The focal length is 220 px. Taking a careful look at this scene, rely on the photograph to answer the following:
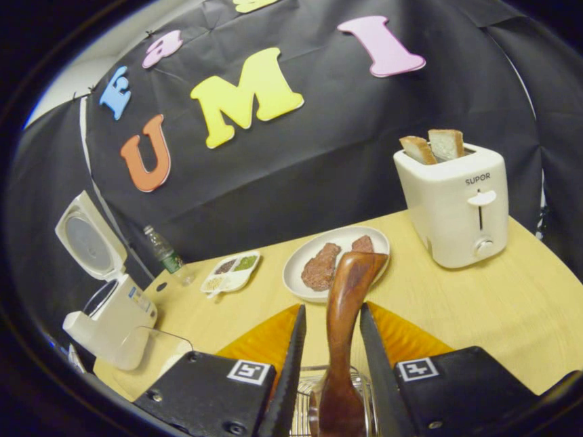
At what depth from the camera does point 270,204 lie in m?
0.70

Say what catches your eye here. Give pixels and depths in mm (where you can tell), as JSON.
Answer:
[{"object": "small divided dish", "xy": [230, 271], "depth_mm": 539}, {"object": "bottle", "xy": [163, 249], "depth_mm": 560}, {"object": "wire chopstick holder", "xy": [304, 416]}, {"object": "wooden spoon", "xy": [343, 325], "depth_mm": 114}, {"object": "toaster", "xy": [453, 203], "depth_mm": 195}]

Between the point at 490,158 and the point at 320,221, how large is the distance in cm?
53.9

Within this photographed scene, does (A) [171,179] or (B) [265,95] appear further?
(A) [171,179]

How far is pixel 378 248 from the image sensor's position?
36.0 cm

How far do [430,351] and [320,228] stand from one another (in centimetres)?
62.0

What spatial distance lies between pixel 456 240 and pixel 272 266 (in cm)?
38.9

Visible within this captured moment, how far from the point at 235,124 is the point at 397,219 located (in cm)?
57.6

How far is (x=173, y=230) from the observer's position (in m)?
0.81

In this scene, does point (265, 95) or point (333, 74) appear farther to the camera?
point (265, 95)

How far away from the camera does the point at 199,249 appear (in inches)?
32.80

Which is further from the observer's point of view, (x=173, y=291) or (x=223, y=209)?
(x=223, y=209)

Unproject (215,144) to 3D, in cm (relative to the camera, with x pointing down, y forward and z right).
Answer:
(-28.0, 67.3, -26.5)

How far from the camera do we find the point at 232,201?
731mm

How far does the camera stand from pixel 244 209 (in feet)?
2.40

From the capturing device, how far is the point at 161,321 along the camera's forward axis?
0.46 metres

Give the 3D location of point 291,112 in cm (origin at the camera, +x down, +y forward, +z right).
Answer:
(-34.7, 56.2, -1.3)

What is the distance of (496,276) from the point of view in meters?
0.18
